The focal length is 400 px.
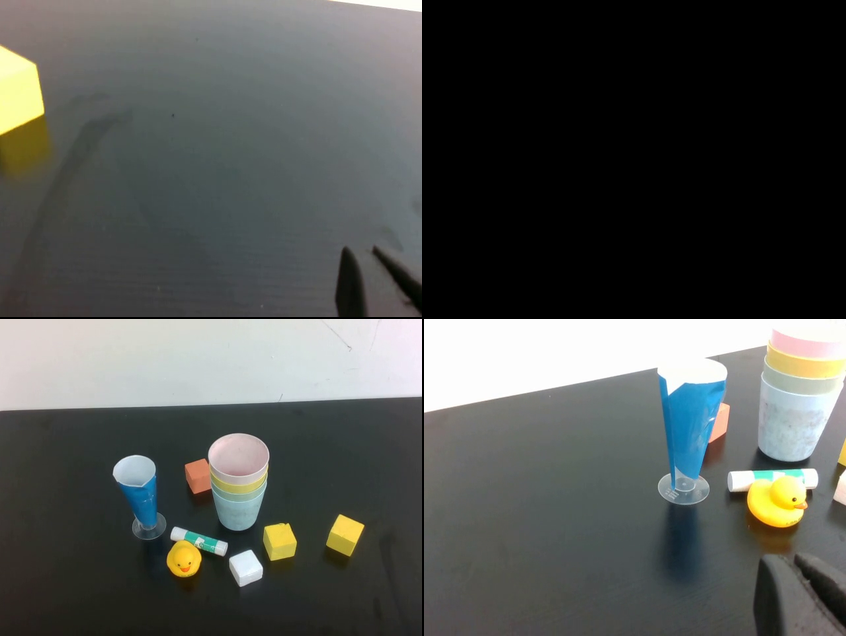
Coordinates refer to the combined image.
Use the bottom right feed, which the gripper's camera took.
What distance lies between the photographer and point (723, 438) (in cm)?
49.2

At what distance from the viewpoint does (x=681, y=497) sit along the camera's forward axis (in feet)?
1.30

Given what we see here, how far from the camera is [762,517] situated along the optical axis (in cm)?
36.3

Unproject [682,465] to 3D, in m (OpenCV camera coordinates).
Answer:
(0.043, -0.016, 0.377)

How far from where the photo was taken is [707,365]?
336 millimetres

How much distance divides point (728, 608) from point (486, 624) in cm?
17.2

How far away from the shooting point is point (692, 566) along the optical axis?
0.33 metres

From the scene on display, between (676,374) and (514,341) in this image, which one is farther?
(514,341)

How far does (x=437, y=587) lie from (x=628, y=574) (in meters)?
0.15

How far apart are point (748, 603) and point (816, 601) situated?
0.736 feet

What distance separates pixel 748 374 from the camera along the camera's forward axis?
662 mm

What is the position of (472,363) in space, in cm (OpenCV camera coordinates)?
(-22.5, -16.4, 55.5)

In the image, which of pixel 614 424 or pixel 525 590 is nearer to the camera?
pixel 525 590

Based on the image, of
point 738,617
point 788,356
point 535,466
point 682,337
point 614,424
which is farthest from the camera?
point 682,337

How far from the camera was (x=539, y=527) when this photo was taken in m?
0.36

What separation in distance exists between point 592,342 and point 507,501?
1.090 feet

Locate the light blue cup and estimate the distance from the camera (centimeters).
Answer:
[792,425], 41.3 centimeters

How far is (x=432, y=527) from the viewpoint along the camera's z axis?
36.3 centimetres
